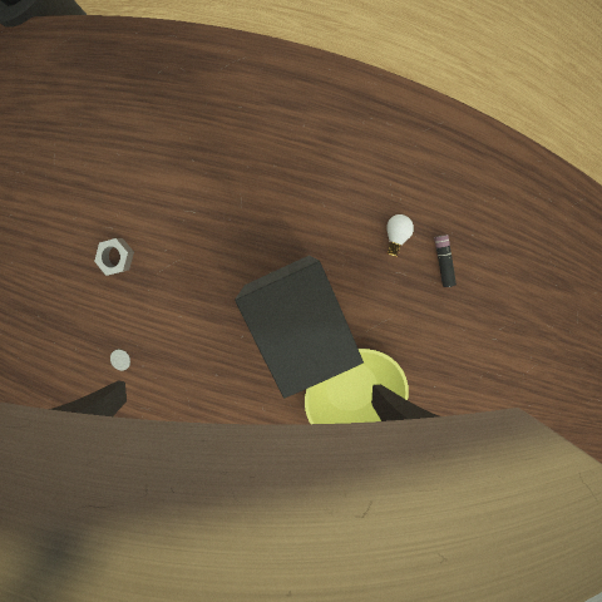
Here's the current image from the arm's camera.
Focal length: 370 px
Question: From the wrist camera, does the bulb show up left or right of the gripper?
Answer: For the bulb, it's right.

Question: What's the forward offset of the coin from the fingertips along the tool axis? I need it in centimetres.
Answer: The coin is 22.1 cm ahead.

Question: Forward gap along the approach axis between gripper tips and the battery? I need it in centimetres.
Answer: Around 20.2 cm to go.

